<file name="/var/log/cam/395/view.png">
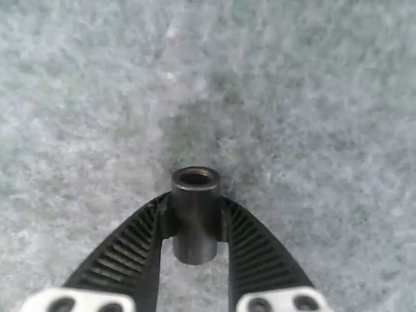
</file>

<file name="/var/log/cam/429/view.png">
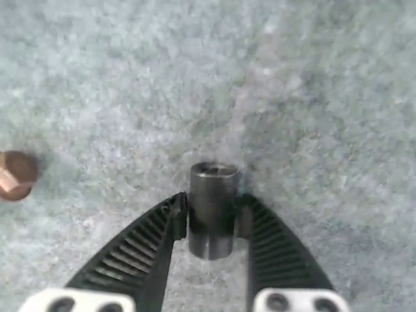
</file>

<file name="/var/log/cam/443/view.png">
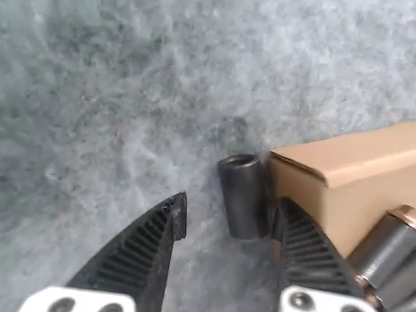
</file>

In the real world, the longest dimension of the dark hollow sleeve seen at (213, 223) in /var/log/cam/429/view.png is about 3.8 cm.
